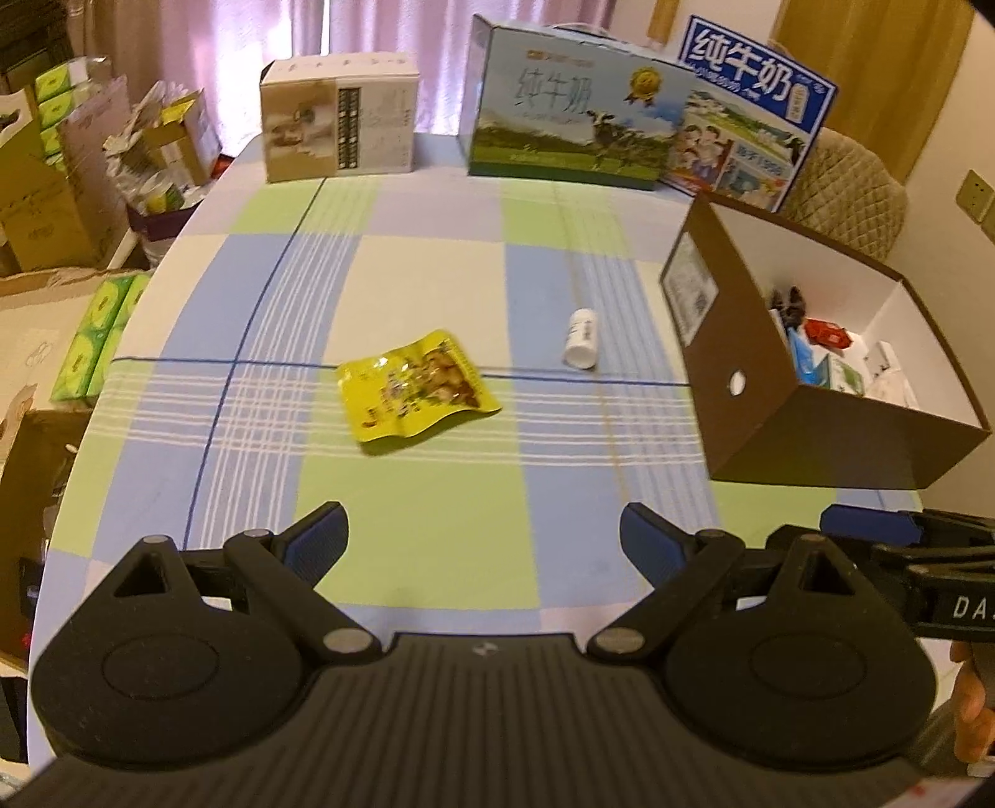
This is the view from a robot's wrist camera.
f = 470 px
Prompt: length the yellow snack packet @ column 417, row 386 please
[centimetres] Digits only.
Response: 10.3

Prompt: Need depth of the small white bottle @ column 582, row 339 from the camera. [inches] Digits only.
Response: 14.0

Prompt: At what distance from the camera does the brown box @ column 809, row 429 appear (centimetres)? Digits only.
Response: 26.3

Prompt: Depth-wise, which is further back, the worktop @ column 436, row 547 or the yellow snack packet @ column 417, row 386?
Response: yellow snack packet

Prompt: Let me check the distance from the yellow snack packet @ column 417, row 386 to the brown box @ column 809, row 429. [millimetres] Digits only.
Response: 278

